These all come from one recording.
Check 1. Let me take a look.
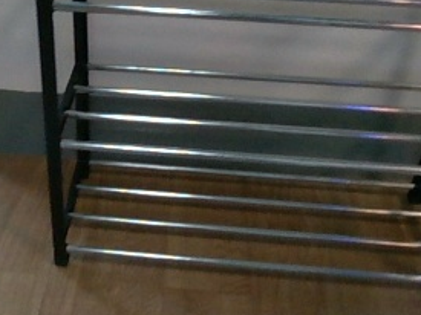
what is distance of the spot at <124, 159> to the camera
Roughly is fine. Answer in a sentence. The spot at <124, 159> sits 0.89 m from the camera.
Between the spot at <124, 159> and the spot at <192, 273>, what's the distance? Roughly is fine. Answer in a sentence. Measured in 3D, the distance from the spot at <124, 159> to the spot at <192, 273> is 0.21 m.
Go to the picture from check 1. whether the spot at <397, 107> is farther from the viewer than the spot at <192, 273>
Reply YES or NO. YES
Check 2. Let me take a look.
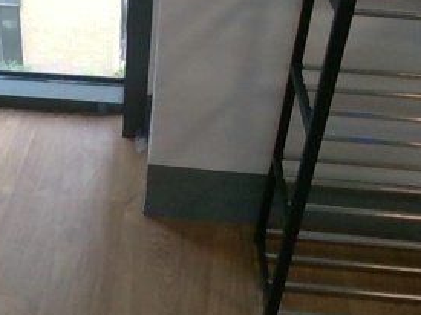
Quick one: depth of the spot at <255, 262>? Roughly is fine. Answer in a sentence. Measured from the camera, the spot at <255, 262> is 0.84 m away.
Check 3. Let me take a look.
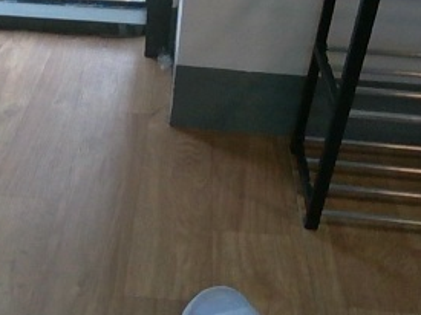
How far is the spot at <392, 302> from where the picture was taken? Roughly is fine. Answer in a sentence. The camera sees the spot at <392, 302> at a depth of 0.75 m.
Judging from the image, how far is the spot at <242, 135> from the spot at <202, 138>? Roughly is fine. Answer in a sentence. The vector from the spot at <242, 135> to the spot at <202, 138> has a length of 0.07 m.
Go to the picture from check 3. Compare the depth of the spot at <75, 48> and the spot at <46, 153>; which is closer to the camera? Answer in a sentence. Of the two, the spot at <75, 48> and the spot at <46, 153>, the one nearest the camera is the spot at <46, 153>.
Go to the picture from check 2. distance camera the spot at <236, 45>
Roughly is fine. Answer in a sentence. The camera is separated from the spot at <236, 45> by 0.71 m.
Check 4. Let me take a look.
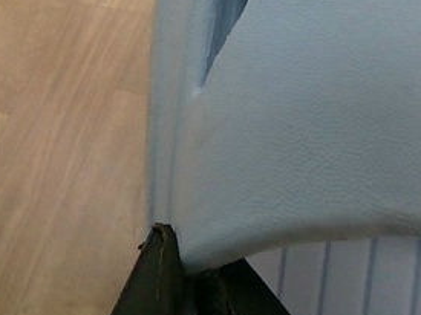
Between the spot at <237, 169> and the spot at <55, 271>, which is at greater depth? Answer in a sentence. Comparing the spot at <55, 271> and the spot at <237, 169>, the more distant object is the spot at <55, 271>.
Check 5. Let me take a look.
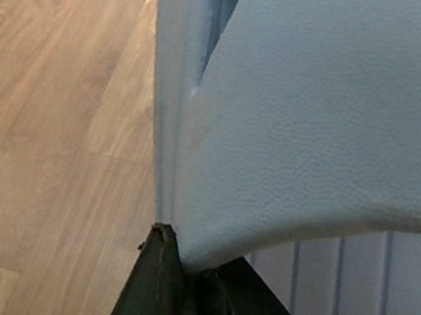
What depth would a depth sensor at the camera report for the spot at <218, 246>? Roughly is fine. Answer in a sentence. Seen from the camera, the spot at <218, 246> lies at a depth of 0.08 m.
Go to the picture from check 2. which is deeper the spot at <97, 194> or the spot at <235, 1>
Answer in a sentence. Depth comparison of the spot at <97, 194> and the spot at <235, 1>: the farther is the spot at <97, 194>.
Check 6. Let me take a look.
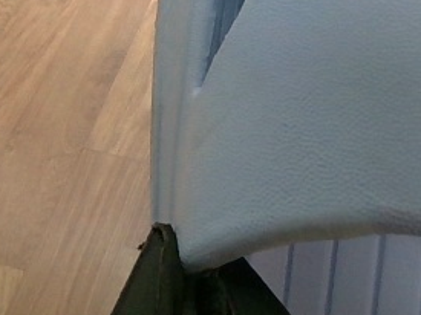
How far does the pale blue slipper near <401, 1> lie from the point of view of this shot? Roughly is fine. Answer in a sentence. The camera sees the pale blue slipper near <401, 1> at a depth of 0.08 m.
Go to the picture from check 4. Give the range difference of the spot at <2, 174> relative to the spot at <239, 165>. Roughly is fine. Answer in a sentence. The spot at <2, 174> is farther from the camera than the spot at <239, 165> by 0.61 m.
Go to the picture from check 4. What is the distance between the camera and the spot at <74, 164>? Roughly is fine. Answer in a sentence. The distance from the camera to the spot at <74, 164> comes out to 0.70 m.
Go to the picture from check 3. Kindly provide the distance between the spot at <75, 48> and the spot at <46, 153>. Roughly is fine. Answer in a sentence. The actual distance between the spot at <75, 48> and the spot at <46, 153> is close to 0.37 m.
